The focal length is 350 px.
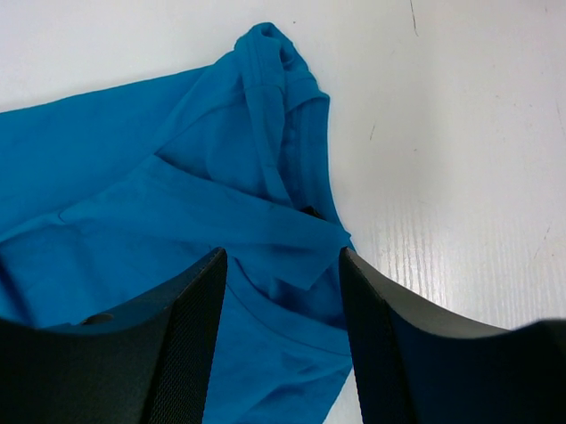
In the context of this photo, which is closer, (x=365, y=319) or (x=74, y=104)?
(x=365, y=319)

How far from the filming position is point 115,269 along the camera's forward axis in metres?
0.260

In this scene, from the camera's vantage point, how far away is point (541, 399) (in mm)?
38

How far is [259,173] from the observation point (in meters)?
0.227

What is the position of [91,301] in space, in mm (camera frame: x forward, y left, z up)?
(262, 145, -68)

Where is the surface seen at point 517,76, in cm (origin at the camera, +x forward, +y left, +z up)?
(23.4, -16.0, 9.3)

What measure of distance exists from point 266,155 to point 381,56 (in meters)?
0.117

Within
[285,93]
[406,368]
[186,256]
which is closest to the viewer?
[406,368]

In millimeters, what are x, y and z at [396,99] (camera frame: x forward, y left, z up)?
(241, -79, 78)

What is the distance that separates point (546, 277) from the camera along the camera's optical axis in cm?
21.8

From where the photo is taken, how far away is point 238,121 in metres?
0.227

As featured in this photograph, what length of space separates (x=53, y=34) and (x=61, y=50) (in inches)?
0.66

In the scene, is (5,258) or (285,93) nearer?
(285,93)

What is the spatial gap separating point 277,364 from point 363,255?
0.090 m

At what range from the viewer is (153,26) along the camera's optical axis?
280mm

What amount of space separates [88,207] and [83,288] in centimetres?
7.1

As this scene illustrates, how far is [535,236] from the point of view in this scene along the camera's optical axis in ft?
0.724

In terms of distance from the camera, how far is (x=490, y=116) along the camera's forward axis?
0.762 feet

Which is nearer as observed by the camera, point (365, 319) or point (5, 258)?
point (365, 319)

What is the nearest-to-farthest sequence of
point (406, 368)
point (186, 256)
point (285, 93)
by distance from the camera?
point (406, 368) → point (285, 93) → point (186, 256)

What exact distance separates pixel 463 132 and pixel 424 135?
0.085 feet

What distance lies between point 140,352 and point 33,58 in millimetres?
332

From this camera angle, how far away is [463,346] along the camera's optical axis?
4.7cm
